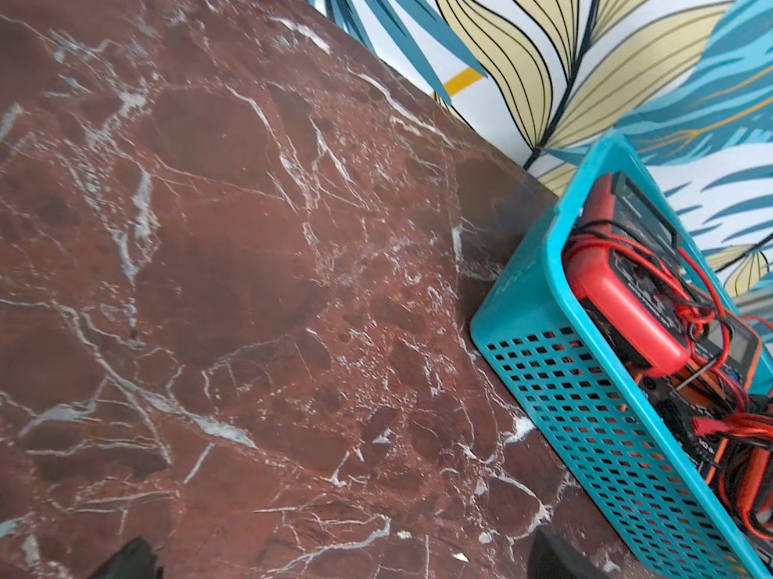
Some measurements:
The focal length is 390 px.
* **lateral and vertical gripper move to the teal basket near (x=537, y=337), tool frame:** 0.135 meters to the right and 0.039 meters down
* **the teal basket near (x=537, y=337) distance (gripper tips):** 0.228 meters
